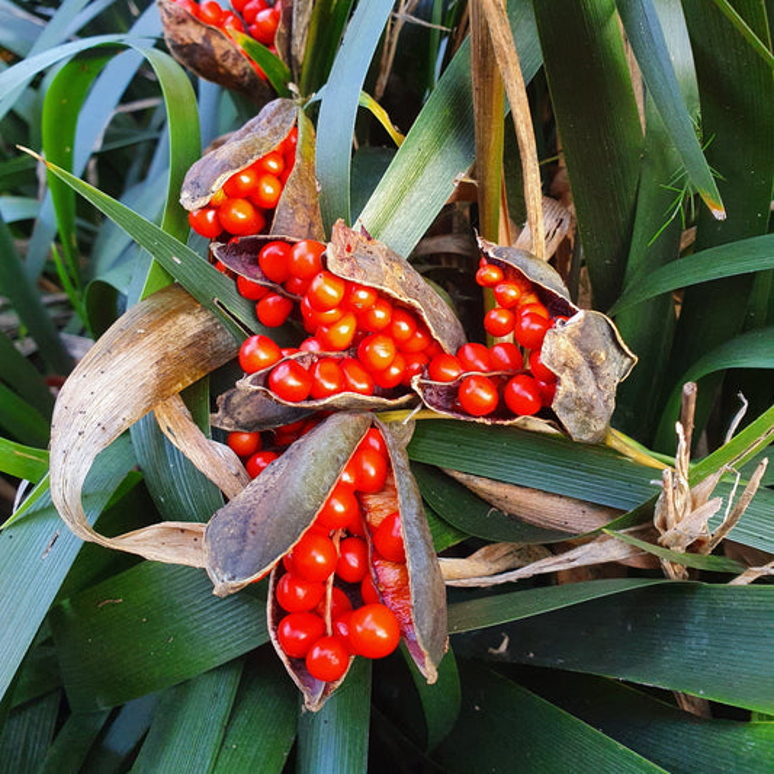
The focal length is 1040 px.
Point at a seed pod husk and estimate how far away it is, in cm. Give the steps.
Pixel: (420, 565)
Edges: (388, 426), (432, 681)
Size in the image = √((432 − 388)² + (681 − 426)²) = 259 px
Real size ≈ 5.7 cm
Depth = focal length × real size ÷ size in the image = 1040 × 5.7 ÷ 259 = 22.9 cm
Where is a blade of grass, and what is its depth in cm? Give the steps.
Pixel: (172, 257)
Edges: (47, 164), (253, 324)
Size in the image = √((253 − 47)² + (324 − 164)²) = 261 px
Real size ≈ 6.4 cm
Depth = focal length × real size ÷ size in the image = 1040 × 6.4 ÷ 261 = 25.5 cm
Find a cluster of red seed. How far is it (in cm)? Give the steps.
Pixel: (340, 571)
Edges: (320, 678), (372, 429)
Size in the image = √((372 − 320)² + (678 − 429)²) = 254 px
Real size ≈ 5.9 cm
Depth = focal length × real size ÷ size in the image = 1040 × 5.9 ÷ 254 = 24.2 cm
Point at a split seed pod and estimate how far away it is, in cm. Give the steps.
Pixel: (292, 517)
Edges: (254, 479), (446, 639)
Size in the image = √((446 − 254)² + (639 − 479)²) = 250 px
Real size ≈ 5.5 cm
Depth = focal length × real size ÷ size in the image = 1040 × 5.5 ÷ 250 = 22.9 cm
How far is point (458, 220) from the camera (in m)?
0.333
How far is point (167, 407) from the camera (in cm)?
26.5
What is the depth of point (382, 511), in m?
0.249
